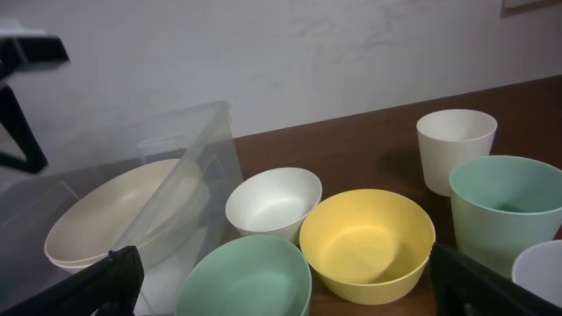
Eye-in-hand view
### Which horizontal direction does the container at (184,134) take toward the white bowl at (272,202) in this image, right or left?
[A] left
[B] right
[B]

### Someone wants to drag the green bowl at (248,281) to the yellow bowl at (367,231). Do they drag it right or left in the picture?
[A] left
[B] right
[B]

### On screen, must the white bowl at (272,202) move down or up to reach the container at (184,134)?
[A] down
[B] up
[B]

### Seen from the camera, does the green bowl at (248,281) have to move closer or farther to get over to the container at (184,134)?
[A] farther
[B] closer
[A]

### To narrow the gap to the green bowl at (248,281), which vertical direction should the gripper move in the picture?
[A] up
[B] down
[B]

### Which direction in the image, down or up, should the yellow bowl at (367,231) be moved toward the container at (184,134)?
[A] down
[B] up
[B]

